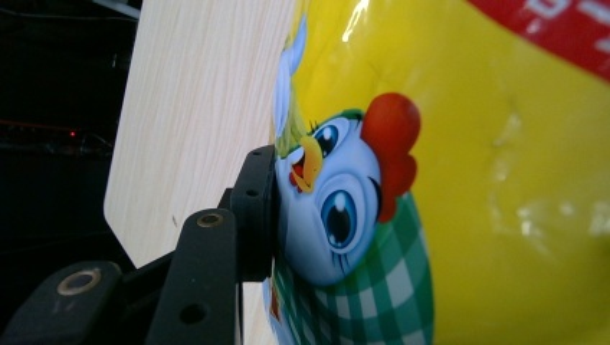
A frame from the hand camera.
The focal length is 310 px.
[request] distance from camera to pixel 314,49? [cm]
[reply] It's 7.9 cm away.
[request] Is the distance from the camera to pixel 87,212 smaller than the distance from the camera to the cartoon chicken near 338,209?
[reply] No
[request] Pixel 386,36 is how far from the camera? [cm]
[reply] I'd estimate 6.1 cm.
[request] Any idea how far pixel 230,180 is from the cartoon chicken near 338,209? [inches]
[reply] Approximately 9.6 in.
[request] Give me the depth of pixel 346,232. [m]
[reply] Approximately 0.069 m.
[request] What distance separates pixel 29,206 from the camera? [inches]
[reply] Estimated at 48.4 in.
